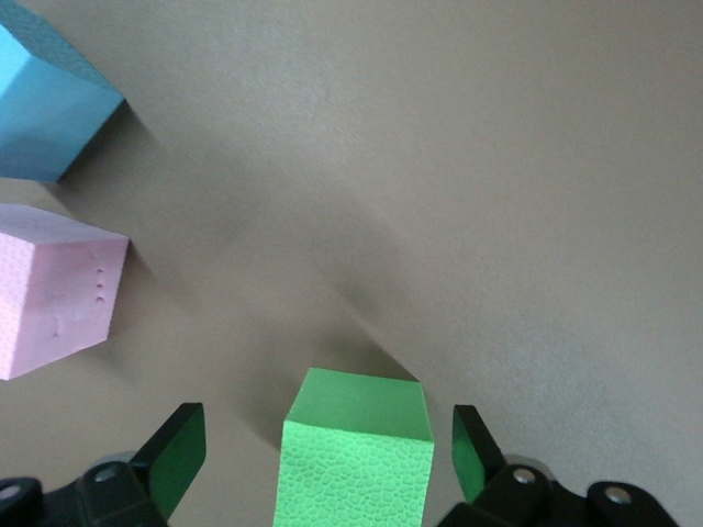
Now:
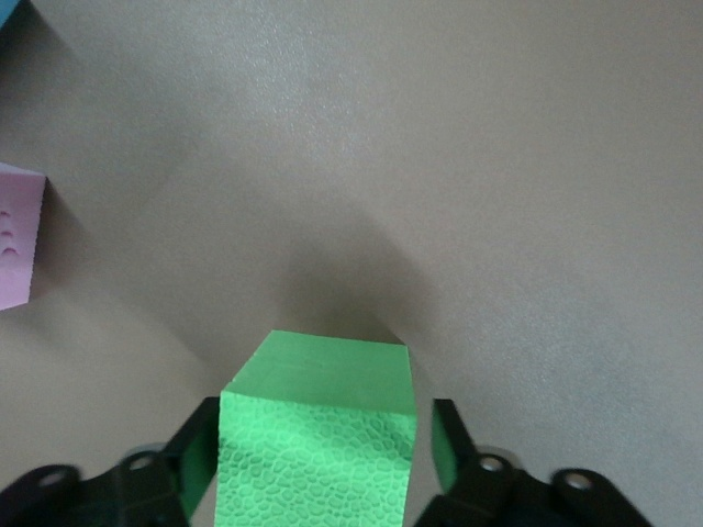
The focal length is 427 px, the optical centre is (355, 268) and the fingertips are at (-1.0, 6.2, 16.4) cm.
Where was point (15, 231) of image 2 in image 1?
[105, 283]
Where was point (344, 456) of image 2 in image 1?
[377, 472]
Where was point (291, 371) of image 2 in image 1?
[333, 404]
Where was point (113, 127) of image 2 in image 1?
[187, 201]
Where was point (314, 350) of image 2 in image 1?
[348, 386]
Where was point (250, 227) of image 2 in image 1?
[295, 283]
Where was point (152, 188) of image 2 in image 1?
[216, 250]
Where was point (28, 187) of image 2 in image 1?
[116, 248]
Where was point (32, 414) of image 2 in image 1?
[102, 433]
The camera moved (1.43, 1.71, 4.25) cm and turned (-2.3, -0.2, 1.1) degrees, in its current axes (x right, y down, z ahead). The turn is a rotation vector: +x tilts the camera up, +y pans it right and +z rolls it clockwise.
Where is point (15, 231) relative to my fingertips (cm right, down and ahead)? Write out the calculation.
In image 1: (105, 283)
Lens distortion: small
With the camera's turn undone = (105, 283) rotated by (2.3, 0.2, -1.1) degrees = (107, 271)
Parallax in x = 107 − 15 = 92 px
Pixels from centre = 107 − 355 = -248 px
Depth = (focal length × move right − pixels from centre × move ahead) / parallax = (427 × 1.43 − (-248) × 4.25) / 92 = (610.61 − (-1054)) / 92 = 1664.61 / 92 = 18.1 cm
Right of the camera ≈ -14.6 cm
Down from the camera ≈ -1.6 cm
Offset = (right, down, depth) − fingertips = (-14.6, -1.6, 18.1) − (-1.0, 6.2, 16.4) = (-13.6, -7.8, 1.7) cm
Between the fingers? no
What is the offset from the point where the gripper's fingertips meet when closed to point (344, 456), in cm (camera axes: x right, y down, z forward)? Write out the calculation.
In image 1: (377, 472)
Lens distortion: small
With the camera's turn undone = (377, 472) rotated by (2.3, 0.2, -1.1) degrees = (382, 451)
Parallax in x = 382 − 344 = 38 px
Pixels from centre = 382 − 355 = 27 px
Depth = (focal length × move right − pixels from centre × move ahead) / parallax = (427 × 1.43 − 27 × 4.25) / 38 = (610.61 − 114.75) / 38 = 495.86 / 38 = 13.0 cm
Right of the camera = (x − centre x) × depth / focal length = (344 − 355) × 13.0 / 427 = -0.3 cm
Down from the camera = (y − centre y) × depth / focal length = (456 − 268) × 13.0 / 427 = 5.7 cm
Offset = (right, down, depth) − fingertips = (-0.3, 5.7, 13.0) − (-1.0, 6.2, 16.4) = (0.7, -0.5, -3.4) cm
Between the fingers? maybe
